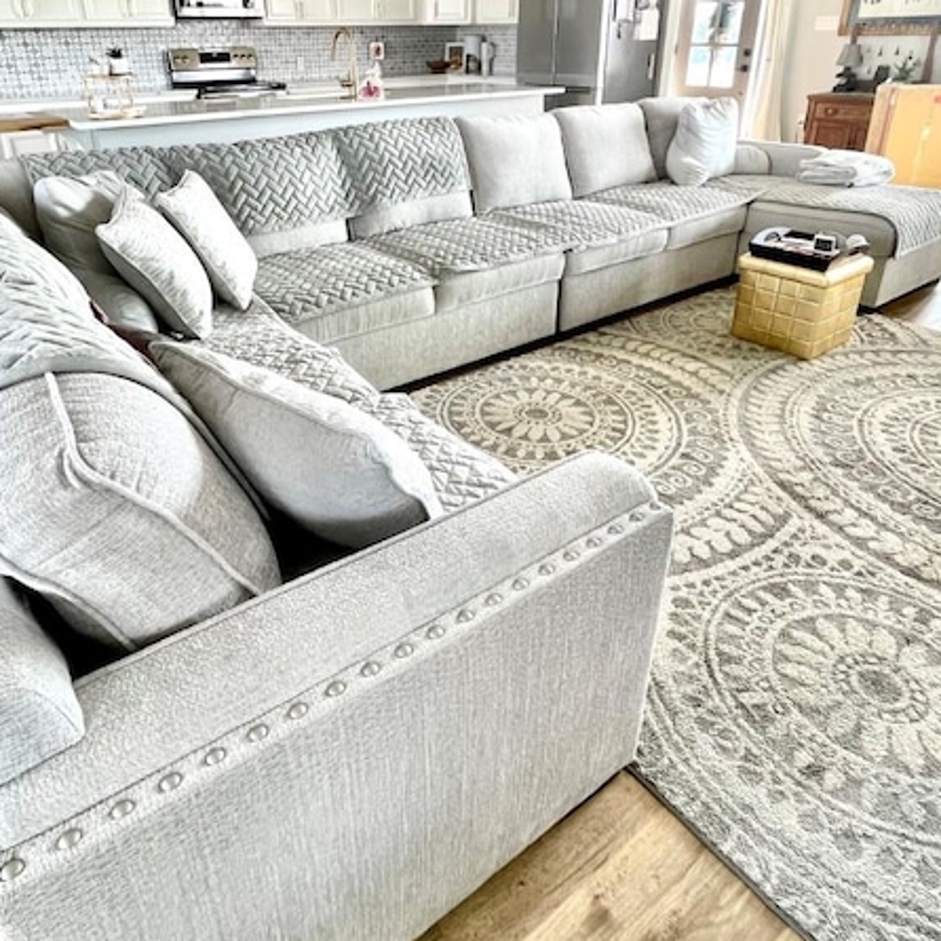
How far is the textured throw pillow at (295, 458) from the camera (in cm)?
101.2
